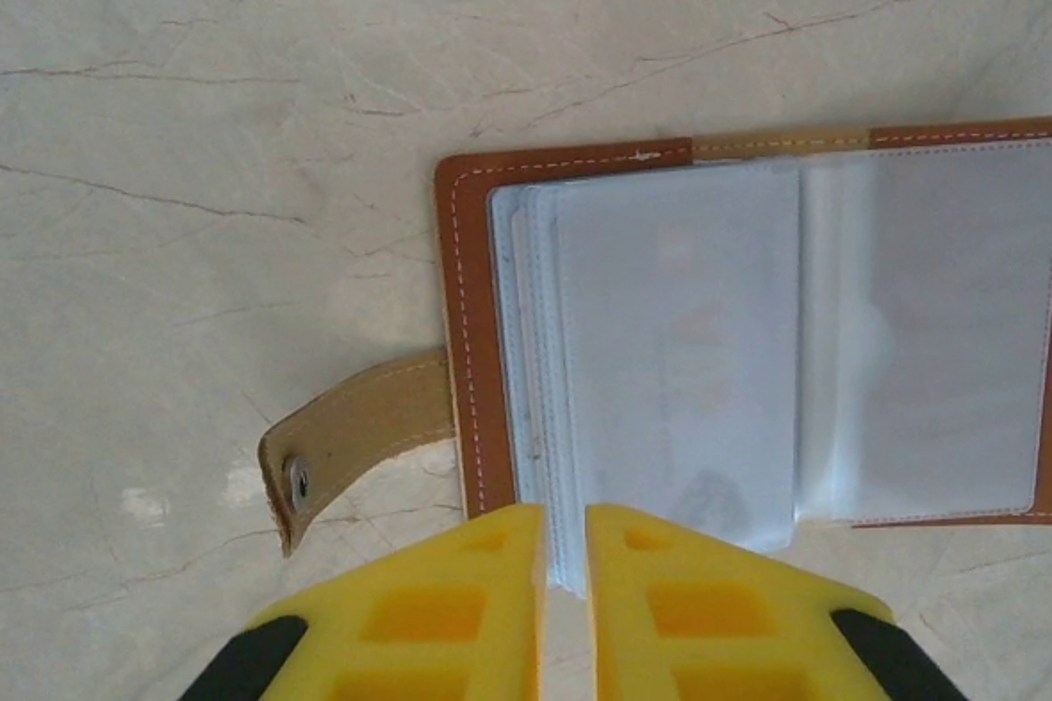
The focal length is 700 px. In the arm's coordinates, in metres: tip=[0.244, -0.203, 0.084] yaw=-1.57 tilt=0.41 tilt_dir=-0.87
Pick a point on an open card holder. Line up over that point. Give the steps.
Open card holder: pixel (478, 345)
Where the gripper would land: (474, 387)
Offset right in the image ≈ 0.001 m
Offset up in the image ≈ 0.010 m
Image right, in the arm's axes = (cos(yaw), sin(yaw)) = (cos(-1.57), sin(-1.57)) = (0.001, -1.000)
Image up, in the arm's axes = (-sin(yaw), cos(yaw)) = (1.000, 0.001)
Move = offset right × image right + offset up × image up = 0.001 × (0.001, -1.000) + 0.010 × (1.000, 0.001) = (0.010, -0.001) m
New position = tip + move = (0.244, -0.203) + (0.010, -0.001) = (0.254, -0.204) m
Distance to move = √(0.010² + (-0.001)²) = 0.010 m
Lined up to begin with (within 0.02 m)? 0.010 < 0.02, so yes
